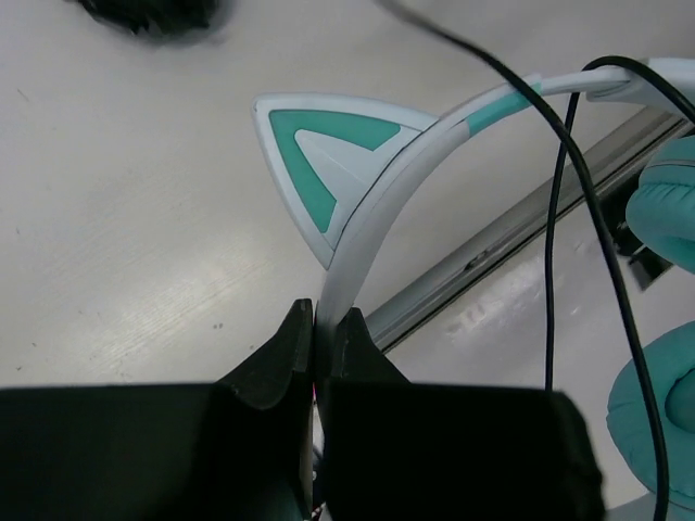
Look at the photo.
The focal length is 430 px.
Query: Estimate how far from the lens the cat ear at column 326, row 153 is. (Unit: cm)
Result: about 12.2 cm
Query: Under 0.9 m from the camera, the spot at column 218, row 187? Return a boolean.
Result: true
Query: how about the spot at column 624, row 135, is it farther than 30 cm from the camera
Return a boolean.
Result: true
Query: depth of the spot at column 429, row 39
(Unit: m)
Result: about 0.474 m
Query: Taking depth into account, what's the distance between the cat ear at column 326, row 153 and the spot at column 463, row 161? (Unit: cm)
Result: about 38.9 cm
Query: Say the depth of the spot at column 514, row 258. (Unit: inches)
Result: about 18.8 in
